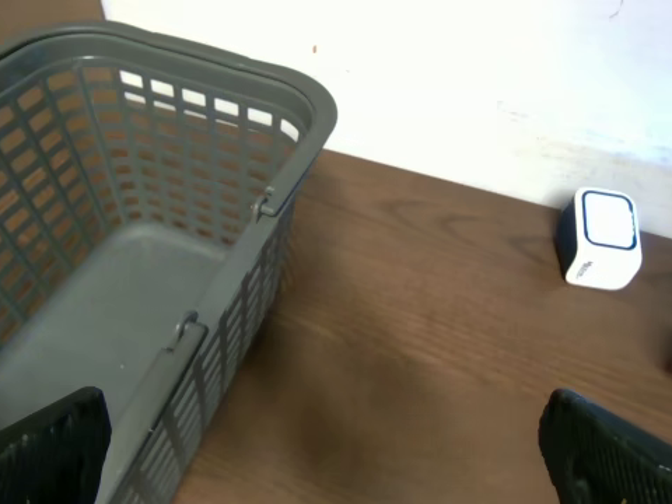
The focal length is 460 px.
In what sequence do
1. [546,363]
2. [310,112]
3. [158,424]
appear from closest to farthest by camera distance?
[158,424], [310,112], [546,363]

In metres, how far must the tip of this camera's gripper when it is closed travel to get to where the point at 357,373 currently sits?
0.450

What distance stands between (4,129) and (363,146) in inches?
20.06

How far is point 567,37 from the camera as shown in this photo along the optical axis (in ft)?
1.876

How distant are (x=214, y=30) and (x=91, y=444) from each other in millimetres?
719

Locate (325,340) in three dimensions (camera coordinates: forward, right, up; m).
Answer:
(0.553, -0.013, -0.108)

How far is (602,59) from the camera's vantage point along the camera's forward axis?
0.580 metres

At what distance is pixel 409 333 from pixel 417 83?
14.19 inches

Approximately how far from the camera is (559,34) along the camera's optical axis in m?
0.573

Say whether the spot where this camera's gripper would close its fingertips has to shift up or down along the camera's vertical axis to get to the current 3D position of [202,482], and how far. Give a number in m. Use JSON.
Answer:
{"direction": "down", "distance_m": 0.192}

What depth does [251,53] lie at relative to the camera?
0.697m

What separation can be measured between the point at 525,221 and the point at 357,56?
36.1cm

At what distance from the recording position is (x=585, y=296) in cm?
63.9

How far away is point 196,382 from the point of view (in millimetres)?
296

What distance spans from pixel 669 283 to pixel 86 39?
2.640ft

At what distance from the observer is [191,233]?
1.937ft

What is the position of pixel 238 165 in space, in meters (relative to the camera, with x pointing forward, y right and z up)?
(0.476, -0.103, 0.091)

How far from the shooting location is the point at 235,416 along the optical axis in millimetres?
483

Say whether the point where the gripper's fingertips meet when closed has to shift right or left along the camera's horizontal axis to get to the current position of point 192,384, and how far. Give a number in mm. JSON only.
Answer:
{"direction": "left", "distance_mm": 88}

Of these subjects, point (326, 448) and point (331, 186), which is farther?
point (331, 186)

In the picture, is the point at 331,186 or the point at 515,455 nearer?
the point at 515,455

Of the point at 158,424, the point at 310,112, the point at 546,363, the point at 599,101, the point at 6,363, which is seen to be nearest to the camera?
the point at 158,424

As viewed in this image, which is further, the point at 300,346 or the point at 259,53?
the point at 259,53

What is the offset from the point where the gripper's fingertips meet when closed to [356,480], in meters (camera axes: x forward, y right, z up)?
(0.362, 0.024, -0.197)

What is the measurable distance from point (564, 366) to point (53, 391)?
1.921ft

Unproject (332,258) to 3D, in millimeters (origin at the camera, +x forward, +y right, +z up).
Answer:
(635, -5, -9)

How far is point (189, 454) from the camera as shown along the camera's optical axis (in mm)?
411
